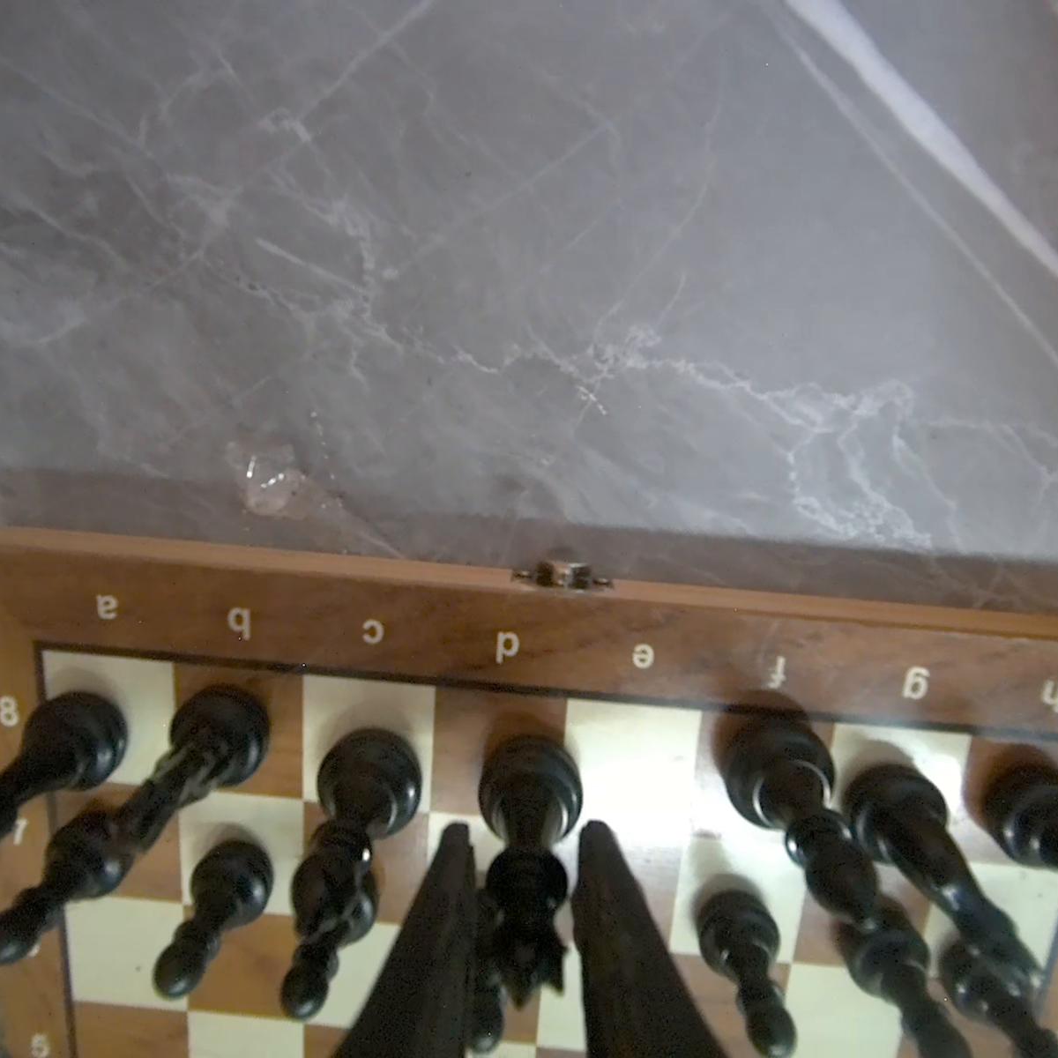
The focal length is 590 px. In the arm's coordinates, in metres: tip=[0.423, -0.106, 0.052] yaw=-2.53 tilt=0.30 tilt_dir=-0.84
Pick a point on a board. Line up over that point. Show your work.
Board: pixel (458, 655)
Going straight down, the gripper lands at: (524, 862)
Gap right in the picture ≈ -0.014 m
Gap up in the picture ≈ 0.024 m
Picture right, in the arm's axes = (cos(yaw), sin(yaw)) = (cos(-2.53), sin(-2.53)) = (-0.819, -0.574)
Picture up, in the arm's axes = (-sin(yaw), cos(yaw)) = (0.574, -0.819)
Move = gap right × picture right + gap up × picture up = -0.014 × (-0.819, -0.574) + 0.024 × (0.574, -0.819) = (0.025, -0.012) m
Goal = tip + move = (0.423, -0.106) + (0.025, -0.012) = (0.448, -0.118) m
Distance to move = √(0.025² + (-0.012)²) = 0.028 m
Lined up before the move (within 0.02 m)? 0.028 ≥ 0.02, so no
